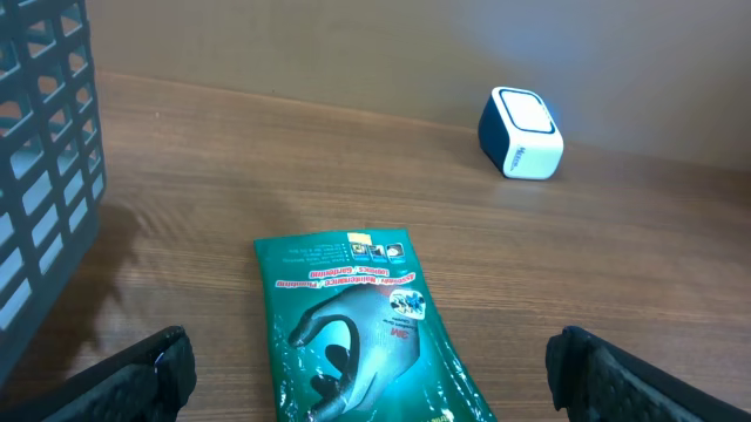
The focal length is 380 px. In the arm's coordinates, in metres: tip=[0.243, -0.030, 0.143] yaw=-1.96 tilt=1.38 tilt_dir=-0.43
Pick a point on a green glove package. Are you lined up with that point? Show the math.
Green glove package: at (366, 365)
Spot straight below the gripper: below the image
Error right in the image ≈ 0.024 m
Error up in the image ≈ 0.081 m
Image right, in the arm's axes = (cos(yaw), sin(yaw)) = (cos(-1.96), sin(-1.96)) = (-0.379, -0.925)
Image up, in the arm's axes = (-sin(yaw), cos(yaw)) = (0.925, -0.379)
Move = error right × image right + error up × image up = 0.024 × (-0.379, -0.925) + 0.081 × (0.925, -0.379) = (0.066, -0.053) m
New position = tip + move = (0.243, -0.030) + (0.066, -0.053) = (0.309, -0.083) m
Distance to move = √(0.066² + (-0.053)²) = 0.085 m
Lined up (within 0.02 m)? 0.085 ≥ 0.02, so no
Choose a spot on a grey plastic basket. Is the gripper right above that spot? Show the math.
Grey plastic basket: at (53, 179)
Spot straight below the gripper: below the image
Error right in the image ≈ -0.184 m
Error up in the image ≈ 0.138 m
Image right, in the arm's axes = (cos(yaw), sin(yaw)) = (cos(-1.96), sin(-1.96)) = (-0.379, -0.925)
Image up, in the arm's axes = (-sin(yaw), cos(yaw)) = (0.925, -0.379)
Move = error right × image right + error up × image up = -0.184 × (-0.379, -0.925) + 0.138 × (0.925, -0.379) = (0.197, 0.118) m
New position = tip + move = (0.243, -0.030) + (0.197, 0.118) = (0.440, 0.088) m
Distance to move = √(0.197² + 0.118²) = 0.230 m
Lined up (within 0.02 m)? 0.230 ≥ 0.02, so no
